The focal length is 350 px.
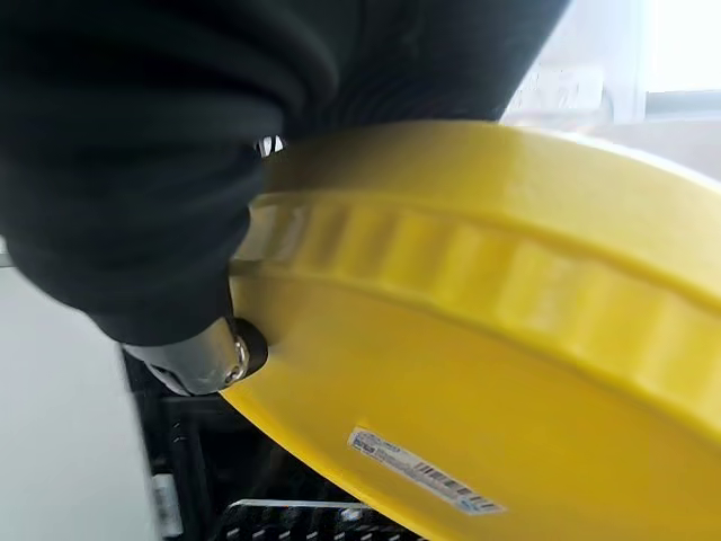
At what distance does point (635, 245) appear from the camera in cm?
5.5

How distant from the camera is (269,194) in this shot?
8.0 cm

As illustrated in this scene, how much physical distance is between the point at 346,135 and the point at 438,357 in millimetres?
54

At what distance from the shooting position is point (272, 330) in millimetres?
103

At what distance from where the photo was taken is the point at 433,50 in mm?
64

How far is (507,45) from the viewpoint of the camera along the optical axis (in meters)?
0.06

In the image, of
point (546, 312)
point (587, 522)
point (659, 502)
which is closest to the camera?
point (546, 312)

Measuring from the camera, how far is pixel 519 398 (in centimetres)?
8.1

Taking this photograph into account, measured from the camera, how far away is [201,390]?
0.302 ft

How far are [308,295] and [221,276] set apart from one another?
0.02 meters

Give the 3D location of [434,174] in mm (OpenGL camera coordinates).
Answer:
(17, 21, -66)

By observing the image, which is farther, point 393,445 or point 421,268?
point 393,445

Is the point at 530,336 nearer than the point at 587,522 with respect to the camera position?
Yes

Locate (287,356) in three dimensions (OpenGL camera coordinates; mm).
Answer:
(-17, -22, -111)

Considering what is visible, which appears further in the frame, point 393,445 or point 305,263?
point 393,445

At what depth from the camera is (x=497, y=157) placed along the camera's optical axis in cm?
6.3

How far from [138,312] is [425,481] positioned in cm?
12.9

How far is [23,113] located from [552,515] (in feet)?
0.57

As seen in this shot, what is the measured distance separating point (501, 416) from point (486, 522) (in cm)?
9.8

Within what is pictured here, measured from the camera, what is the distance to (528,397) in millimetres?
79

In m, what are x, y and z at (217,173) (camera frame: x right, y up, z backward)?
(-0.019, 0.018, -0.055)

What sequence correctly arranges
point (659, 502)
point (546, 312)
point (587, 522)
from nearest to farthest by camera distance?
point (546, 312) → point (659, 502) → point (587, 522)

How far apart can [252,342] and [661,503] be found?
119 millimetres
